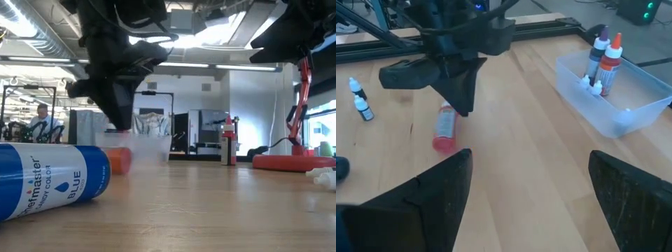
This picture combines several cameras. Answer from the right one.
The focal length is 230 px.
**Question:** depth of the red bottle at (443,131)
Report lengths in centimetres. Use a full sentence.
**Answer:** The red bottle at (443,131) lies at roughly 35.4 cm from the camera.

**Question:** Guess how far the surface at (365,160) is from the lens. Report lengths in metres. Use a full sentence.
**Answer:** The range from the camera to the surface at (365,160) is 0.350 m.

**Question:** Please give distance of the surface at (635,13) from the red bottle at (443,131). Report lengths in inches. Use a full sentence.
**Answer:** The estimated distance from the red bottle at (443,131) to the surface at (635,13) is 139.9 in.

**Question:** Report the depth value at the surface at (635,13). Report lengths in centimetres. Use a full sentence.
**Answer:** The surface at (635,13) sits 297.1 cm from the camera.

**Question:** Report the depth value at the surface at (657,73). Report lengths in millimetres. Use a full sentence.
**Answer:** The range from the camera to the surface at (657,73) is 2152 mm.

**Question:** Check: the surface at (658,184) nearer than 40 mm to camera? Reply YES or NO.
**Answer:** NO.

